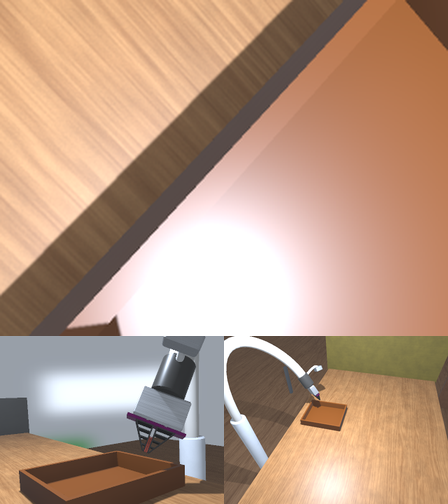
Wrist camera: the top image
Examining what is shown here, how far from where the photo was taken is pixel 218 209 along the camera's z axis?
0.244m

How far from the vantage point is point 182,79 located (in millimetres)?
246

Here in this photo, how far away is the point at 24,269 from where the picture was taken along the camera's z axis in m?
0.225

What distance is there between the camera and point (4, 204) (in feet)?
0.736
